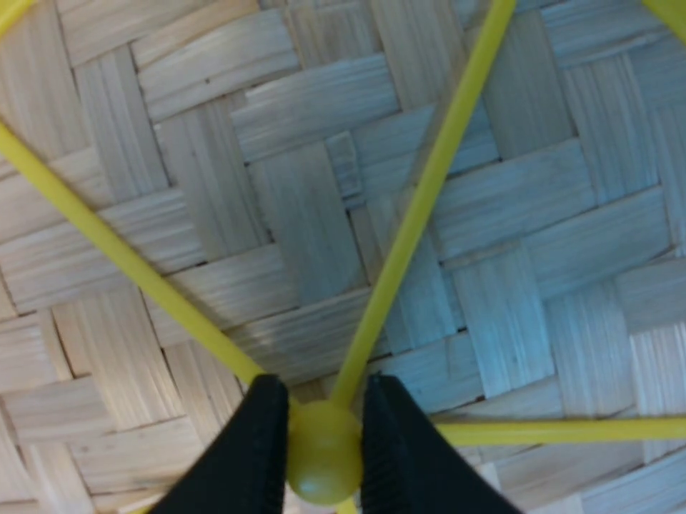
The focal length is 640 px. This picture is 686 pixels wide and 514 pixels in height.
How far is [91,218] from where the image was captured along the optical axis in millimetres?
108

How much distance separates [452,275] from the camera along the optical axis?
11.5cm

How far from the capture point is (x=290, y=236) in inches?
4.32

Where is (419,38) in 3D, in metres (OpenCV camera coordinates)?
(0.012, -0.036, 0.108)

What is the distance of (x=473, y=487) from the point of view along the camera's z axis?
0.262ft

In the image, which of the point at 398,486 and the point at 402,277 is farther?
the point at 402,277

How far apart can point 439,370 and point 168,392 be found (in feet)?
0.158

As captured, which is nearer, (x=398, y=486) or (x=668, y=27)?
(x=398, y=486)

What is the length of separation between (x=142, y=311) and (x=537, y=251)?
7.0cm

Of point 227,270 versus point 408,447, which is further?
point 227,270

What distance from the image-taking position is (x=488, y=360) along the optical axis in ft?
0.385

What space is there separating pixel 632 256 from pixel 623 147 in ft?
0.065

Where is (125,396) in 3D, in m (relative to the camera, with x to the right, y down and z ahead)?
(-0.038, 0.024, 0.110)

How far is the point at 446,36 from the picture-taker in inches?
4.26

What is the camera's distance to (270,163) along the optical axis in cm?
10.9

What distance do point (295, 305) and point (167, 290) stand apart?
0.022m

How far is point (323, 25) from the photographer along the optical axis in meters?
0.108

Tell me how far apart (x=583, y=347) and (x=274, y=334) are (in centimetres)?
5.7

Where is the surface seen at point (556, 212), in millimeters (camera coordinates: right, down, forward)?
(37, -8, 116)

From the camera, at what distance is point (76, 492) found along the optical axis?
11.3cm

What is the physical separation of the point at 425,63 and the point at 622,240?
48 millimetres
